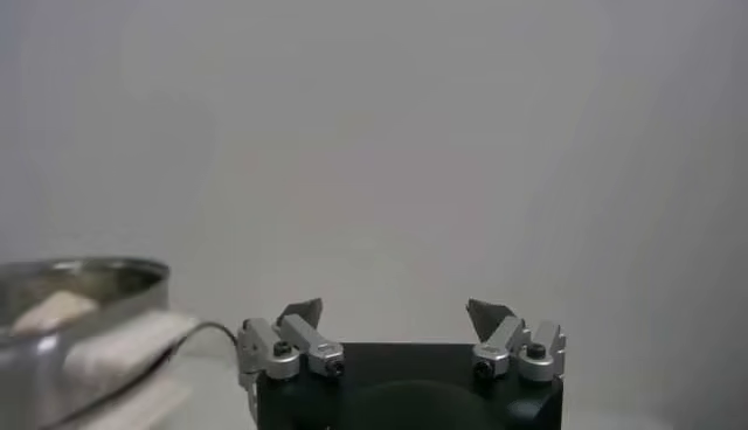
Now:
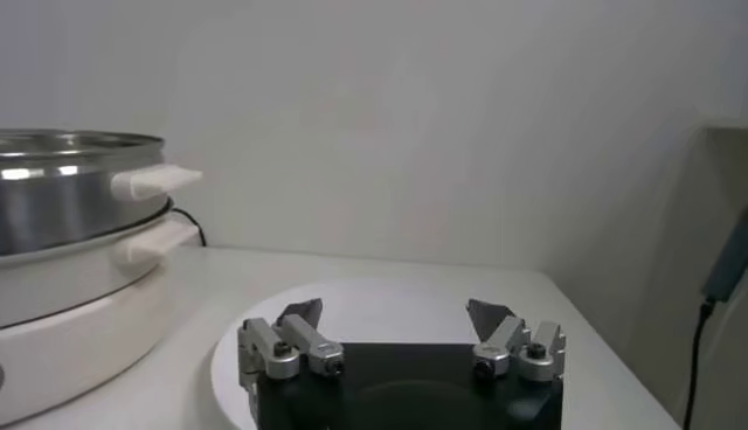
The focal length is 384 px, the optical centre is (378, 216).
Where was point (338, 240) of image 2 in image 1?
hidden
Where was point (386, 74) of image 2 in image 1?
[437, 174]
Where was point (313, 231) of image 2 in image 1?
hidden
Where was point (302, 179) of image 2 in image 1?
[344, 295]
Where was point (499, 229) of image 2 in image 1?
[600, 363]
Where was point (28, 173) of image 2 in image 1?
out of view
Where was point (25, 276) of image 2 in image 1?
out of view
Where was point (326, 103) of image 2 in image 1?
[370, 209]
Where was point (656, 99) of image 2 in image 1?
out of view
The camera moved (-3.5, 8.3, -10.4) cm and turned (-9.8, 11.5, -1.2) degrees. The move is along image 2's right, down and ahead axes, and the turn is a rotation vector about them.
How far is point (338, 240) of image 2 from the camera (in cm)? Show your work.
Same point in image 1: hidden, so can't triangulate
Depth ≈ 69.9 cm
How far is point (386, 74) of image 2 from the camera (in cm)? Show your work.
Same point in image 1: (437, 174)
Lens distortion: small
Corrected for the turn = (437, 174) rotated by (9.8, -11.5, 1.2) degrees = (362, 107)
Disparity in y = 107 - 74 = 33 px
Pixels from centre = 107 - 216 = -109 px
Depth = (focal length · move down - pixels from centre · move ahead) / disparity = (384 · 8.3 - (-109) · (-10.4)) / 33 = (3187.2 - 1133.6) / 33 = 2053.6 / 33 = 62.2 cm
